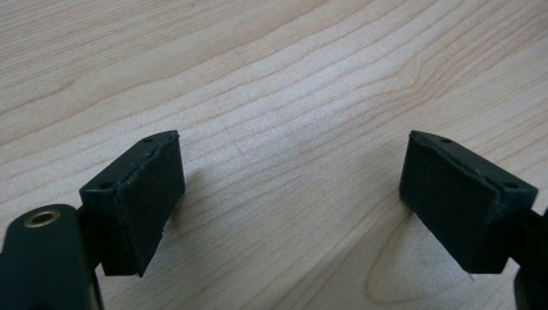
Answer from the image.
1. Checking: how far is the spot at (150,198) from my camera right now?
Somewhere near 75 millimetres.
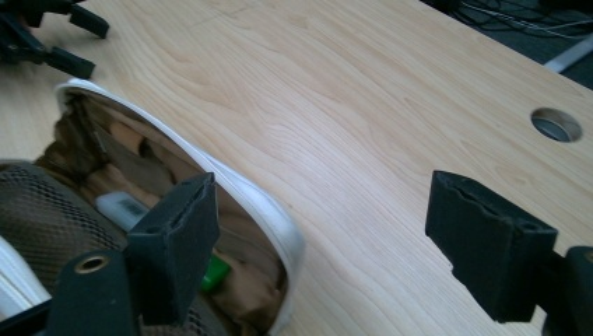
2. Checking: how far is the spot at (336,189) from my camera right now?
Somewhere near 271 millimetres.
